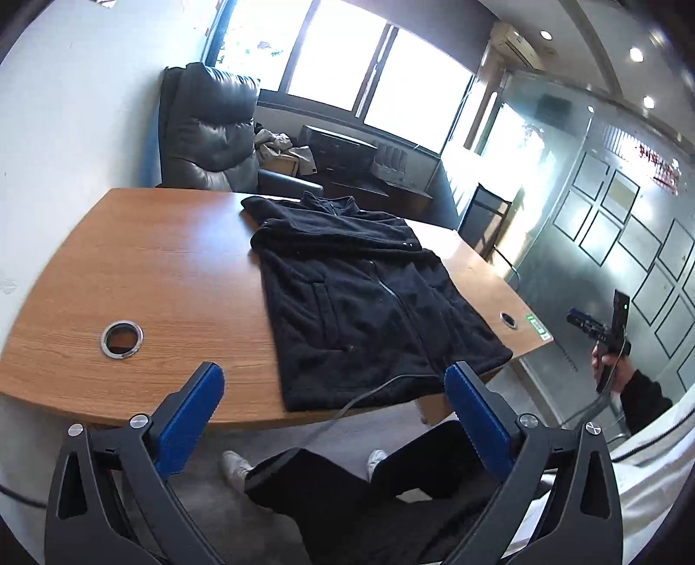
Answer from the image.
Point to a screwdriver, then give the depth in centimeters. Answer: screwdriver not found
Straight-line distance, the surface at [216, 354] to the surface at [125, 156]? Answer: 86.3cm
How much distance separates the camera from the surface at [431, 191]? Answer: 251.8cm
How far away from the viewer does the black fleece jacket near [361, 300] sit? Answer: 46.4cm
